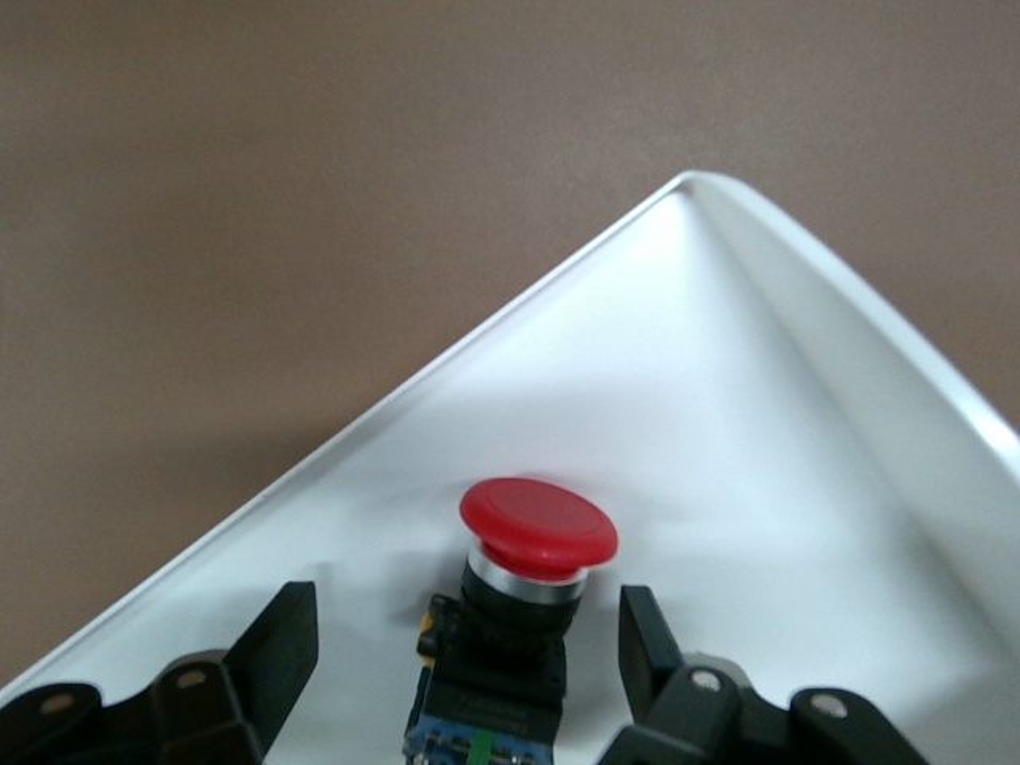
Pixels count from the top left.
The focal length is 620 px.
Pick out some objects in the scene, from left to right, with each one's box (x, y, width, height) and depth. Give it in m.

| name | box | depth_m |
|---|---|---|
| white plastic tray | [0, 174, 1020, 591] | 0.166 |
| red emergency stop button | [461, 478, 157, 104] | 0.140 |

